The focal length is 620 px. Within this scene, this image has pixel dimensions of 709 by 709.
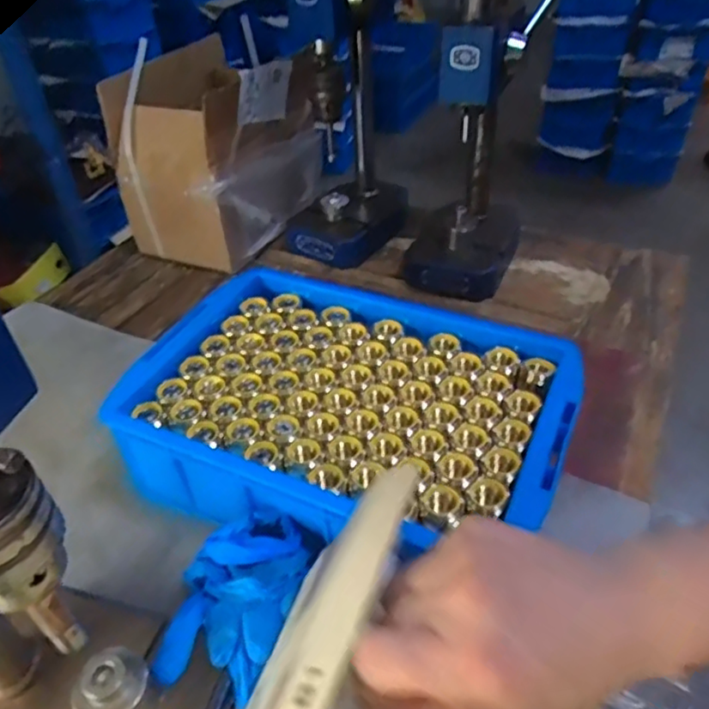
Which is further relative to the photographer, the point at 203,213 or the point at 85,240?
the point at 85,240

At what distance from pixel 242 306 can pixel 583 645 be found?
45.9cm

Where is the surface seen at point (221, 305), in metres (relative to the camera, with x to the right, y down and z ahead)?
(-0.133, -0.049, 0.616)

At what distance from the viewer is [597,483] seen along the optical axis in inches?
21.51

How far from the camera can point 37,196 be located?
1.412m

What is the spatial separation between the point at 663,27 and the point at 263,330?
1729mm

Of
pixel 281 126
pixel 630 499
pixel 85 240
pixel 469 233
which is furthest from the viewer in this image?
pixel 85 240

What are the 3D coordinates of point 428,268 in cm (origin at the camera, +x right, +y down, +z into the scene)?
(9.6, -11.1, 79.6)

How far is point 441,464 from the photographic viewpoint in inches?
17.74

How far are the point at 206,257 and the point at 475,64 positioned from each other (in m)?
0.429

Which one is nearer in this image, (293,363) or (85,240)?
(293,363)

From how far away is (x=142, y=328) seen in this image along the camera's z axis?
0.777 m

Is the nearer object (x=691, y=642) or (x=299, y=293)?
(x=691, y=642)

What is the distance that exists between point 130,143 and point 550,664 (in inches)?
30.90

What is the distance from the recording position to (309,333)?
583mm

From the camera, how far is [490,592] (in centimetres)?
23.3

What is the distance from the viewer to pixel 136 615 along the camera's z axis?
440 millimetres

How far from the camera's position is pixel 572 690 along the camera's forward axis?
228 millimetres

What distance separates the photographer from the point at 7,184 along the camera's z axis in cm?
136.5

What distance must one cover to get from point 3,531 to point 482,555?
18.9 cm

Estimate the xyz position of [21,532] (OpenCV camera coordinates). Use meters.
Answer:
(-0.134, 0.072, 0.248)

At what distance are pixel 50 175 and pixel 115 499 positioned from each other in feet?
3.523

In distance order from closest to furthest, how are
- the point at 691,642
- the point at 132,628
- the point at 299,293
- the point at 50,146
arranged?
the point at 691,642 < the point at 132,628 < the point at 299,293 < the point at 50,146
